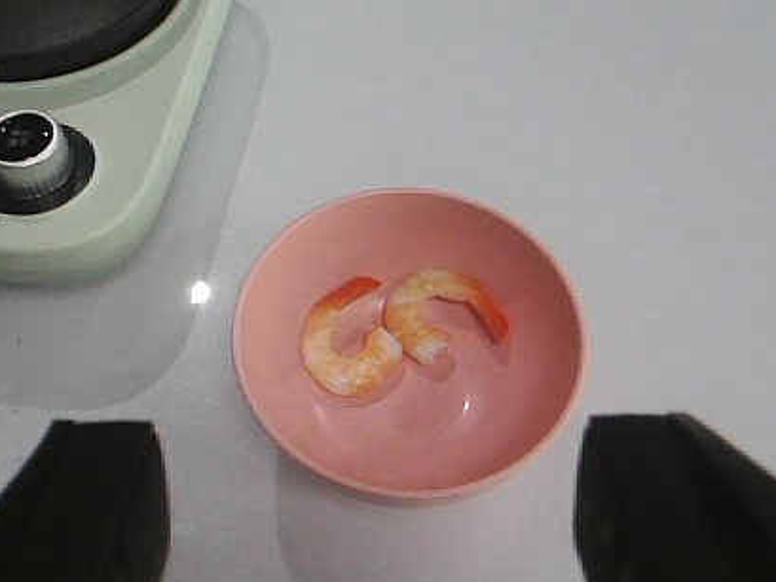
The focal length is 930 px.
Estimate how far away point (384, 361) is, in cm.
39.6
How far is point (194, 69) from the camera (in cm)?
44.5
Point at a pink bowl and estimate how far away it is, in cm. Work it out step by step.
Position in the image: (452, 427)
Edge pixels: (234, 345), (583, 345)
Size in pixels = 583 - 234 = 349 px
Real size ≈ 13.2 cm
Depth = focal length × real size / size in pixels = 930 × 13.2 / 349 = 35.2 cm
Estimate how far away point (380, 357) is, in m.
0.396
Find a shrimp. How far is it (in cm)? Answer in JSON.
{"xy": [346, 372], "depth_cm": 39.2}
